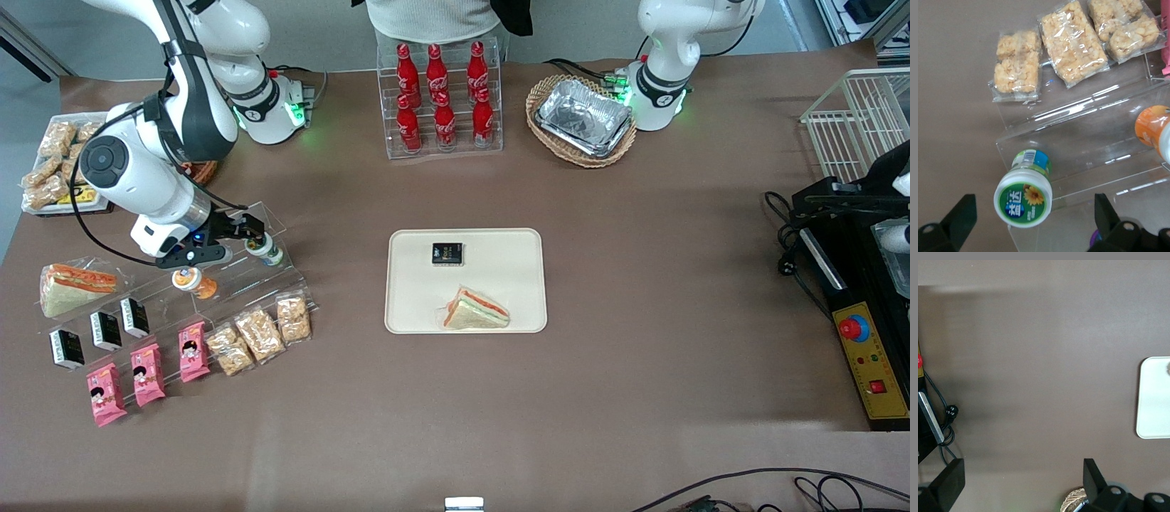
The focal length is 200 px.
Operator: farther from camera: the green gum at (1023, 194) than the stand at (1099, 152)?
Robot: No
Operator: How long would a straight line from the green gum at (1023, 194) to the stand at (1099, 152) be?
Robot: Roughly 20.0 cm
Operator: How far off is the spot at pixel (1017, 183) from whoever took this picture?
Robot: Roughly 18.4 cm
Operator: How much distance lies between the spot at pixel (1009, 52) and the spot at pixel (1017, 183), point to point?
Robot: Roughly 19.3 cm
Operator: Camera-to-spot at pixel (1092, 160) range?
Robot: Roughly 35.1 cm
